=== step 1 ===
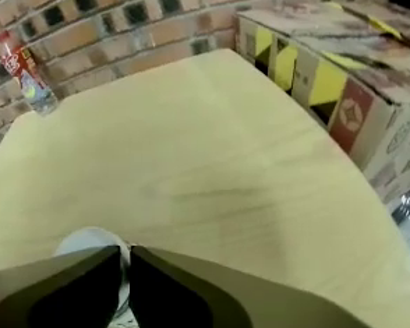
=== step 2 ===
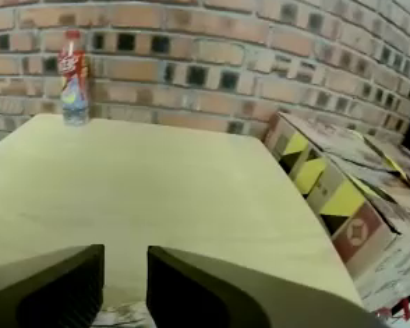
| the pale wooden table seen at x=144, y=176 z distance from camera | 31.1cm. |
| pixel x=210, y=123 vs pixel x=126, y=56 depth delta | 12.3cm. |
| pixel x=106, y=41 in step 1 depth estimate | 35.7cm. |
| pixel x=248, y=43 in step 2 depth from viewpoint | 42.3cm. |
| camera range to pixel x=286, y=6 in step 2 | 39.1cm. |
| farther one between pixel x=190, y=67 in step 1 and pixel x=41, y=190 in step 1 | Pixel x=190, y=67 in step 1. |
